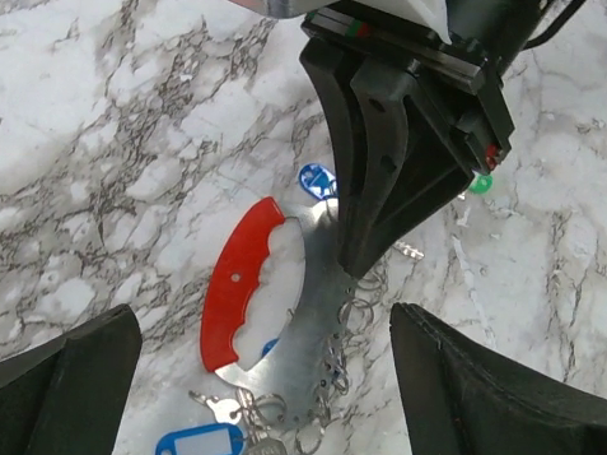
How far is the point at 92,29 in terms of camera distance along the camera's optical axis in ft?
1.18

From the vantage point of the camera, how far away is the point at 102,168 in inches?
12.67

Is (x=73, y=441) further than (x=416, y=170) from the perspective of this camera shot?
No

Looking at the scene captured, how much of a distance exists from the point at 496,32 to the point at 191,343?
0.22 m

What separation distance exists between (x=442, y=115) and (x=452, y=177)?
5.5 cm

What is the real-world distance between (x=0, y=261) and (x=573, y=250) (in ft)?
1.26

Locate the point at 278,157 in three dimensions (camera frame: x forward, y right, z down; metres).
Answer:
(0.350, -0.018, -0.048)

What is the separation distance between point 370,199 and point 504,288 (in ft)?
0.55

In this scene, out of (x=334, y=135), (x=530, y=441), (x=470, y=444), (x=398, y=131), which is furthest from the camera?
(x=334, y=135)

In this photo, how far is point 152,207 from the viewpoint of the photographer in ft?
1.04

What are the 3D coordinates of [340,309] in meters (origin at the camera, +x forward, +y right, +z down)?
(0.317, 0.023, 0.052)

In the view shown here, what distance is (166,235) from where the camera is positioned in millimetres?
313

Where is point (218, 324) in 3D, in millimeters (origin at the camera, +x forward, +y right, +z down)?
(297, -52, 58)

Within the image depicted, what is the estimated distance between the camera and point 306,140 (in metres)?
0.36

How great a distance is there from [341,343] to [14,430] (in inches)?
9.64

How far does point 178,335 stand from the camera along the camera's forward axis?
0.958ft

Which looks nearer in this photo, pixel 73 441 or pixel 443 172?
pixel 73 441

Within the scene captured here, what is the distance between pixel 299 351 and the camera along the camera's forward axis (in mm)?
302

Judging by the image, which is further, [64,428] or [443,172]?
[443,172]

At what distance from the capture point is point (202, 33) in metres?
0.38

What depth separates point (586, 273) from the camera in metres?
0.36

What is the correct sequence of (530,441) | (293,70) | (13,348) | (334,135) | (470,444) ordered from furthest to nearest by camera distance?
(293,70) → (13,348) → (334,135) → (470,444) → (530,441)

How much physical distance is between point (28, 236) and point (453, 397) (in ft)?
0.92
